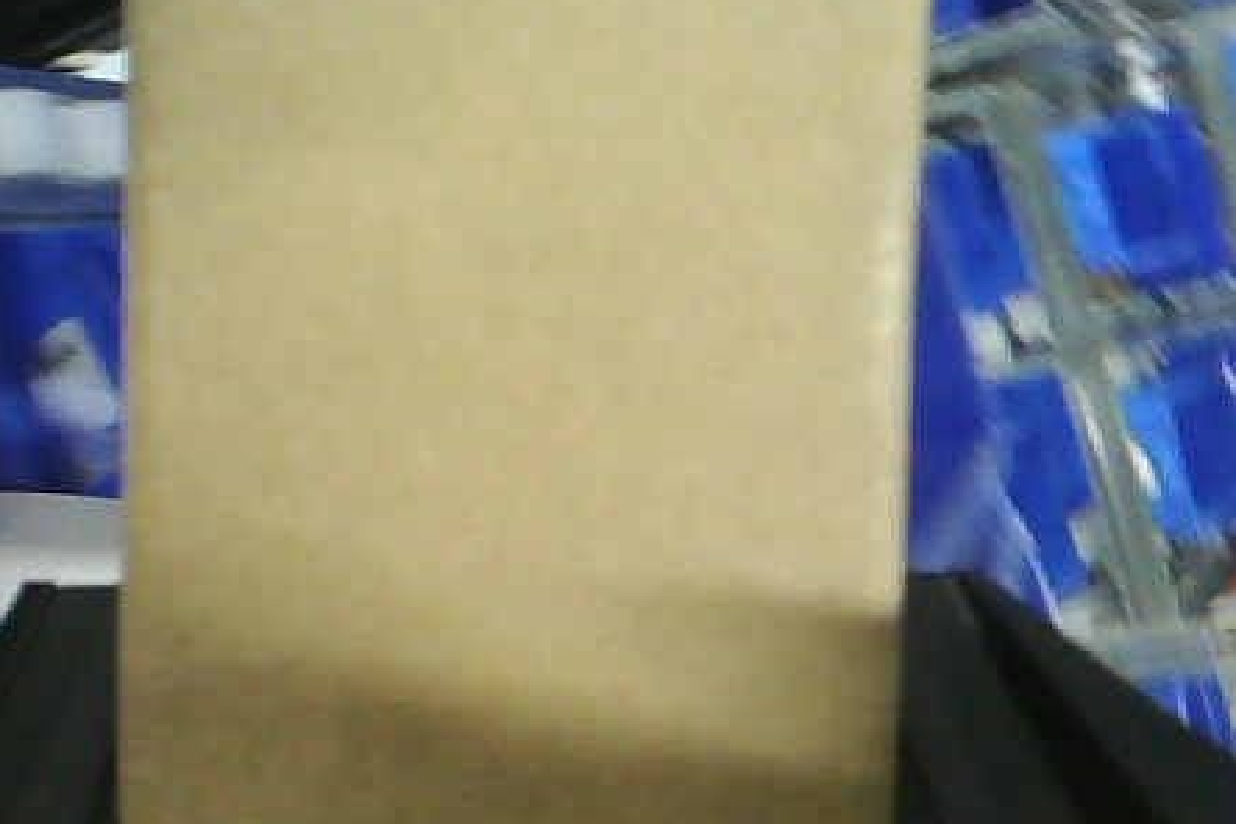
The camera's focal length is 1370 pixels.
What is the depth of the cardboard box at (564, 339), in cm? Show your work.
True size: about 5.5 cm
Edge pixels: (129, 339), (908, 339)
Size in the image = 908 - 129 = 779 px
Depth = focal length * true size / size in the image = 1370 * 5.5 / 779 = 9.7 cm
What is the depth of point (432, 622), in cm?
9.6
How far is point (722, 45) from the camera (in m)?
0.10
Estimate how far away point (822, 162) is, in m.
0.10
